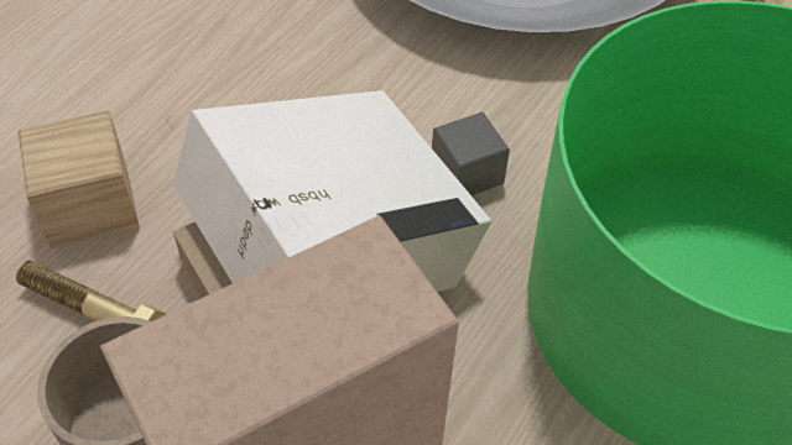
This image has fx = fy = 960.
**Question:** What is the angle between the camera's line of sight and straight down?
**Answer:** Approximately 37 degrees

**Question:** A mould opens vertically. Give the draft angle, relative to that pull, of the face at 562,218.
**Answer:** Approximately 1 degree

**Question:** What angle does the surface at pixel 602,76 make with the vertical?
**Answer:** Approximately 0 degrees

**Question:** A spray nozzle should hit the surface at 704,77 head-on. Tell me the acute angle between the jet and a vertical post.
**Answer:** Approximately 89 degrees

